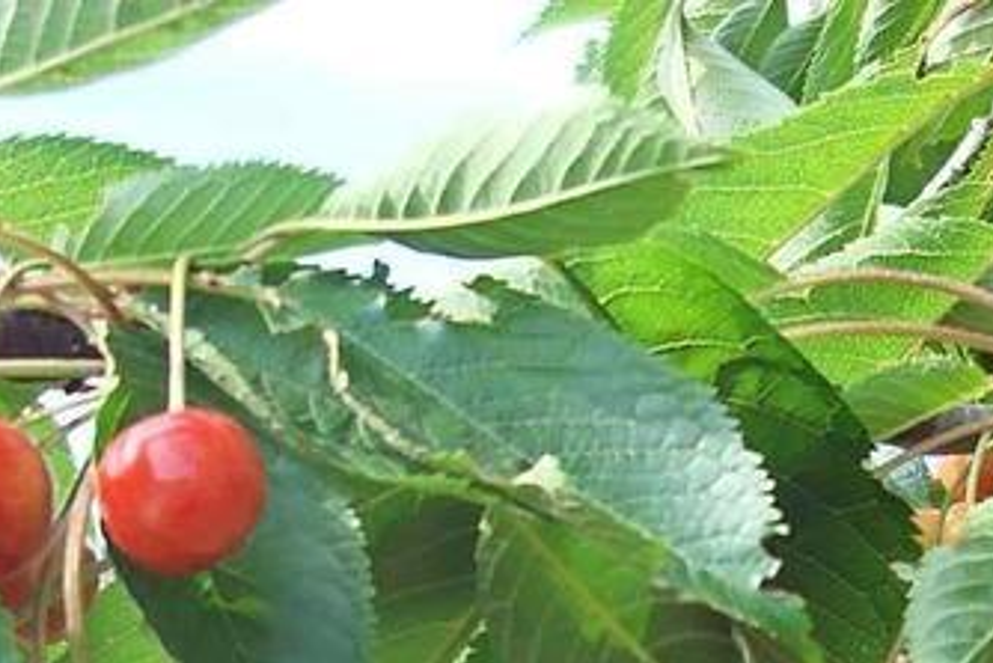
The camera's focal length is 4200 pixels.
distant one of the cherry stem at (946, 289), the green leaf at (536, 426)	The cherry stem.
